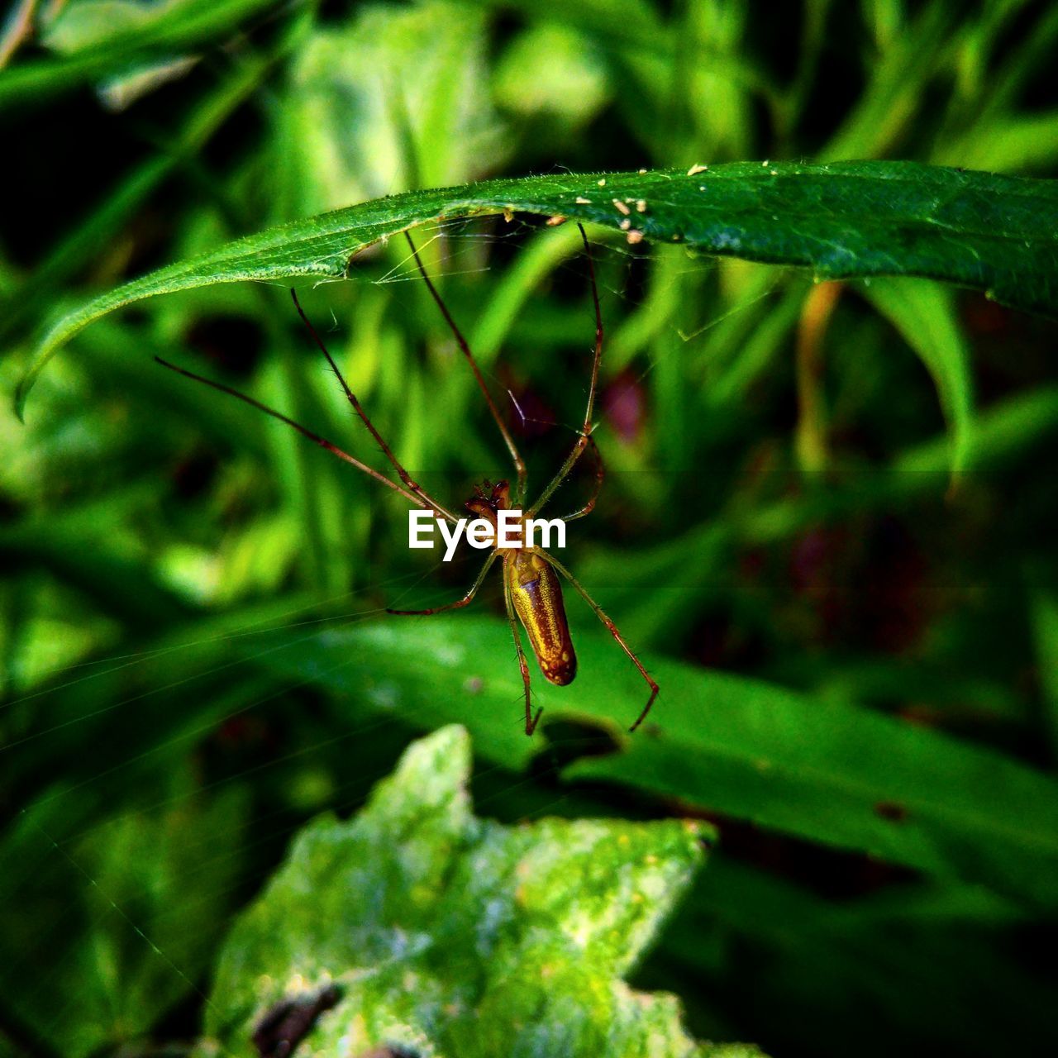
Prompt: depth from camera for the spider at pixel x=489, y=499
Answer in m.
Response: 0.060 m.

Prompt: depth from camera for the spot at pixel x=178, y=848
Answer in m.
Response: 0.073 m.

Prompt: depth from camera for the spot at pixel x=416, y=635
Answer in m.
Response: 0.068 m.

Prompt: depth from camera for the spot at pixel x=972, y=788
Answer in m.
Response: 0.062 m.

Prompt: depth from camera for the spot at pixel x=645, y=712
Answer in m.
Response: 0.061 m.

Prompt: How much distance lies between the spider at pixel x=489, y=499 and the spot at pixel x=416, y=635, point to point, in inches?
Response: 0.5 in.

